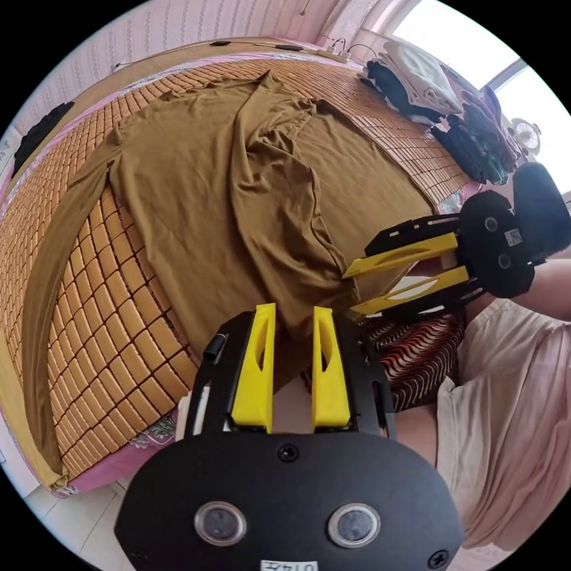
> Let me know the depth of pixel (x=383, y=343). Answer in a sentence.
Pixel (x=383, y=343) sits about 42 centimeters away.
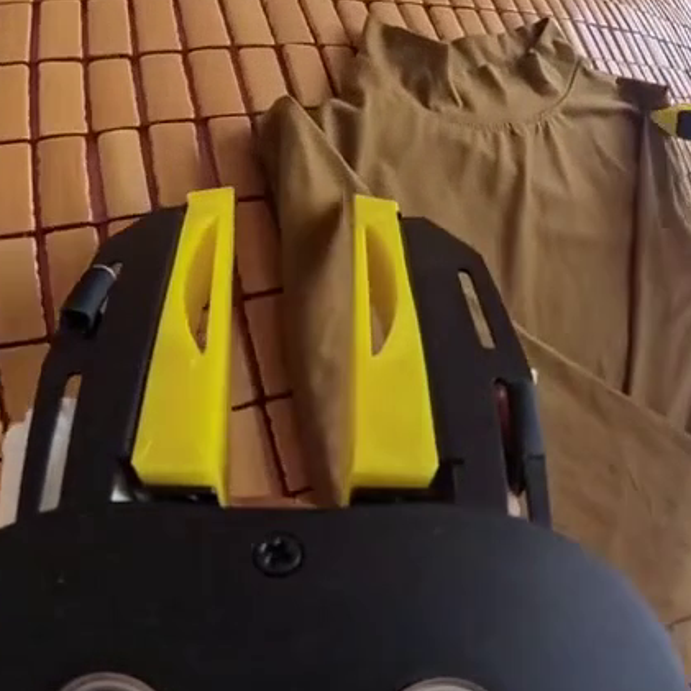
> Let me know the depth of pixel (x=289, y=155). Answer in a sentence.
Pixel (x=289, y=155) sits about 19 centimeters away.
